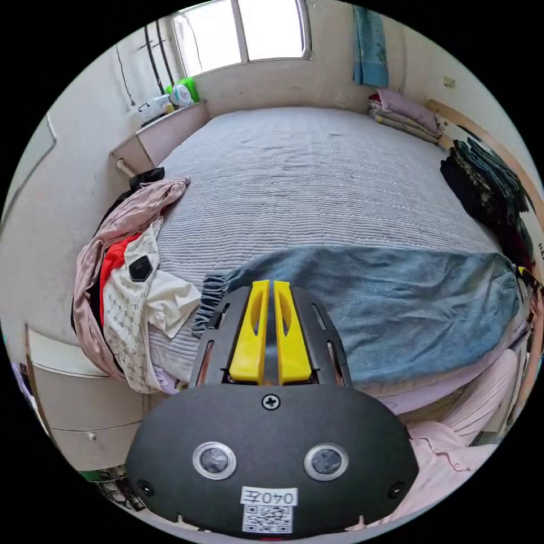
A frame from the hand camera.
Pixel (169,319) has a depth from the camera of 25.9 cm.
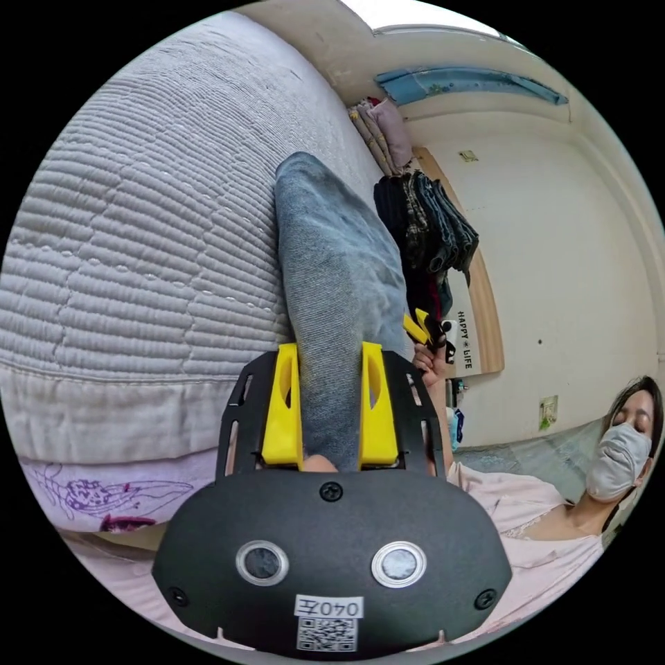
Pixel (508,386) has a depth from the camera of 96.1 cm.
